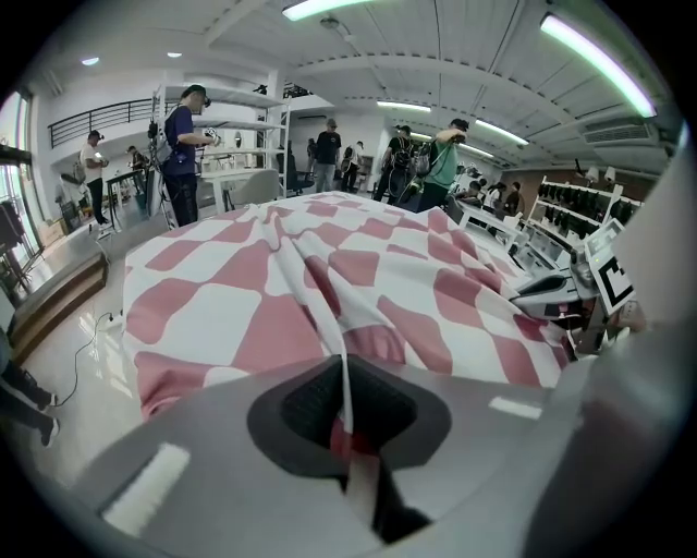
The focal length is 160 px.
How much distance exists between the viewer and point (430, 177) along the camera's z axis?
1.548m

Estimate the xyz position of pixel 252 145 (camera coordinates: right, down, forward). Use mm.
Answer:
(-2718, -3902, 3740)

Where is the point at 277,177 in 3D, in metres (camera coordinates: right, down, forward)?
(-0.570, -0.855, 1.232)

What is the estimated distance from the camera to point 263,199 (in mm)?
1275

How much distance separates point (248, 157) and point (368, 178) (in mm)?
3945

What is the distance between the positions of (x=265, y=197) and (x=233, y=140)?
17.240 ft

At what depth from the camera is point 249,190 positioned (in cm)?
110.1

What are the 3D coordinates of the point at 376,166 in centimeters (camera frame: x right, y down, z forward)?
(110.4, -370.9, 486.4)

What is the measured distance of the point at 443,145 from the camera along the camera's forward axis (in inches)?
51.14

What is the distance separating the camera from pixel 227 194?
1146 mm

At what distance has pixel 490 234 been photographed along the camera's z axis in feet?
4.996

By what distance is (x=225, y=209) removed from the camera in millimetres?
1273

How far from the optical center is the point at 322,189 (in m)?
3.325

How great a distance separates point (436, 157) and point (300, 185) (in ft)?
8.158

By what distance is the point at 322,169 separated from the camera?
3.044 m
